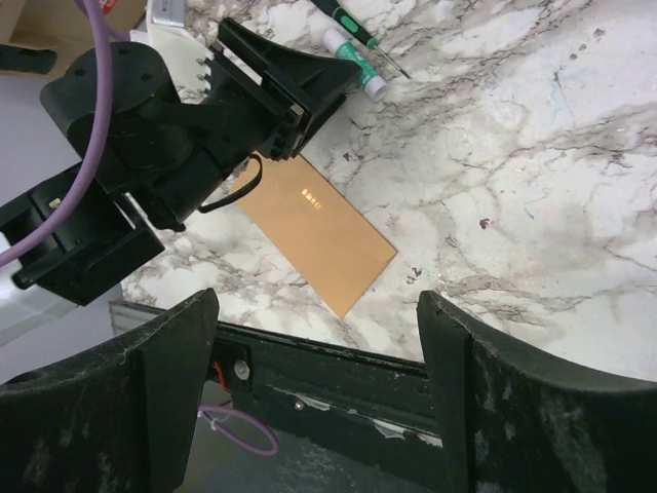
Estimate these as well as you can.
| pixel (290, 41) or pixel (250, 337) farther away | Pixel (250, 337) |
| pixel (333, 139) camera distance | 42.0 cm |
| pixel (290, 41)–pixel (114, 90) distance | 26.5 cm |
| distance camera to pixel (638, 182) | 27.9 cm |
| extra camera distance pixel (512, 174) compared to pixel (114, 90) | 10.9 cm |
